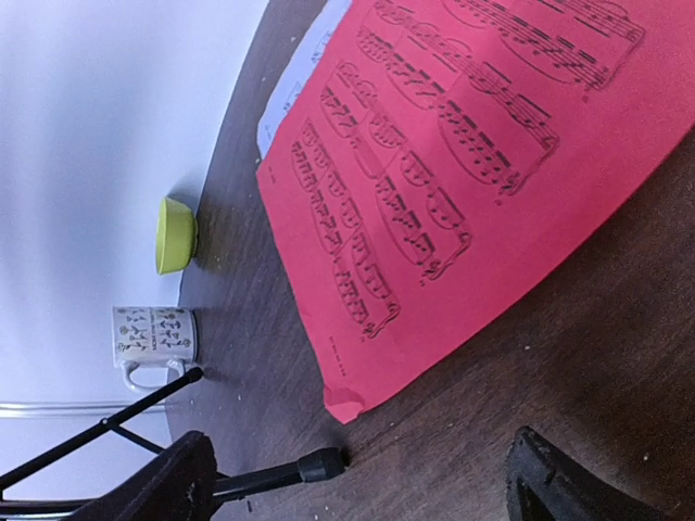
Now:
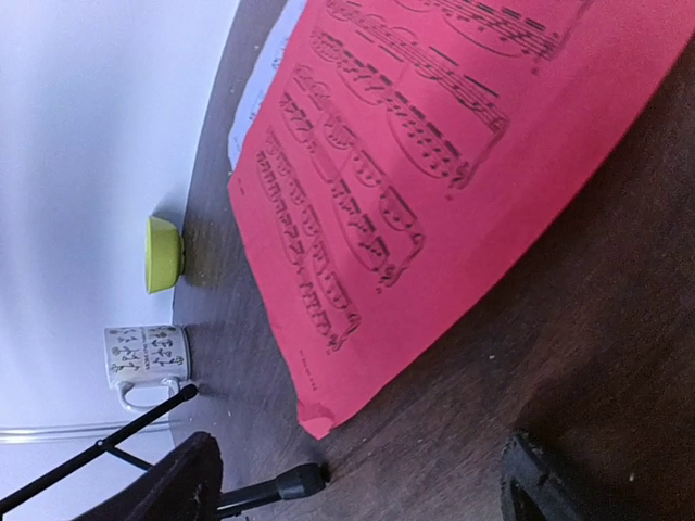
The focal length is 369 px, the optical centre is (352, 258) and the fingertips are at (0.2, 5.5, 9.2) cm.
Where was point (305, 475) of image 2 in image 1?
[327, 459]
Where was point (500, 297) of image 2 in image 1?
[539, 295]
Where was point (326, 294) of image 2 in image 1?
[365, 284]
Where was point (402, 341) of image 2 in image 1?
[444, 331]
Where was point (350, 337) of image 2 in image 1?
[388, 325]
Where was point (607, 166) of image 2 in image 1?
[641, 191]
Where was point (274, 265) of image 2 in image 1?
[306, 253]
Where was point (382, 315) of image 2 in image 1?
[424, 306]
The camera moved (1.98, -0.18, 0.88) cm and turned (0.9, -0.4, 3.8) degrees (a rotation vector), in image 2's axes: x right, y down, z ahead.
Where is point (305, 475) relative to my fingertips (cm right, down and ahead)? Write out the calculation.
Same point in image 1: (327, 459)
Lens distortion: too large to triangulate
Depth by eye ≈ 17.1 cm
Right of the camera ≈ -2.5 cm
Down from the camera ≈ 11.5 cm
From the fingertips = (right, down, depth) - fingertips = (-2.5, 11.5, 17.1) - (0.2, 5.5, 9.2) = (-2.7, 6.0, 7.9) cm
Between the fingers? no
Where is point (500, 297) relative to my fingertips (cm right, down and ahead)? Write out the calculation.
Same point in image 1: (539, 295)
Lens distortion: too large to triangulate
Depth by eye ≈ 10.1 cm
Right of the camera ≈ 4.3 cm
Down from the camera ≈ 1.2 cm
From the fingertips = (right, down, depth) - fingertips = (4.3, 1.2, 10.1) - (0.2, 5.5, 9.2) = (4.1, -4.3, 0.9) cm
Between the fingers? no
